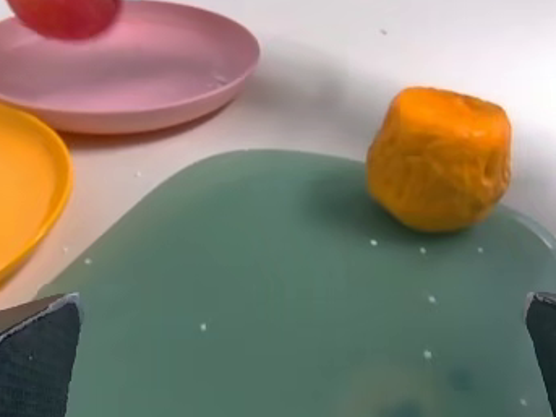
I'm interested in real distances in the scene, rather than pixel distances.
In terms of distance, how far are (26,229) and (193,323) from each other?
9.8cm

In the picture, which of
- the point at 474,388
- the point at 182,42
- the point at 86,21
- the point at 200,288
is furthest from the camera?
the point at 182,42

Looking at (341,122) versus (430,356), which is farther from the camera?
(341,122)

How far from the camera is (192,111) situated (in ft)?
1.256

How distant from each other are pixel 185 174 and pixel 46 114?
0.088 metres

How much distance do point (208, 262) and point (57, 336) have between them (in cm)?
19.8

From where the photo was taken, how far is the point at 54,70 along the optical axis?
43.3 cm

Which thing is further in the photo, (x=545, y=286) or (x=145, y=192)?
(x=145, y=192)

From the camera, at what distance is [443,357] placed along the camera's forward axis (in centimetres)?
24.5

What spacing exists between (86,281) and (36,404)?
200 millimetres

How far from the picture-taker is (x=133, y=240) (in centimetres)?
29.4

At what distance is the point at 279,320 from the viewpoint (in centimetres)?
25.6

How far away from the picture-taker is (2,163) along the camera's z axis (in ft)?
1.106

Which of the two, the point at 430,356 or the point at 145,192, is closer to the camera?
the point at 430,356

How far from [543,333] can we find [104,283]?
20.7 cm

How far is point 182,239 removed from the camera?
0.297 metres

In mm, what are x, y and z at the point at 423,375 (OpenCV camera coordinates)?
(54, 62, 237)

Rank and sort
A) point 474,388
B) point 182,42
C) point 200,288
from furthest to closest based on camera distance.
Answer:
1. point 182,42
2. point 200,288
3. point 474,388

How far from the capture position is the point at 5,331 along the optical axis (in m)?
0.072

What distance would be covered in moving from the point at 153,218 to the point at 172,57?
0.634 ft

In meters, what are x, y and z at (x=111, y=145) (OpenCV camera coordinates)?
(-0.097, -0.036, 0.371)

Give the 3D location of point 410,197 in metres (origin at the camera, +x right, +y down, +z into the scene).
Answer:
(0.059, -0.005, 0.295)

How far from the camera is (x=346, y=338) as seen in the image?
25.1cm
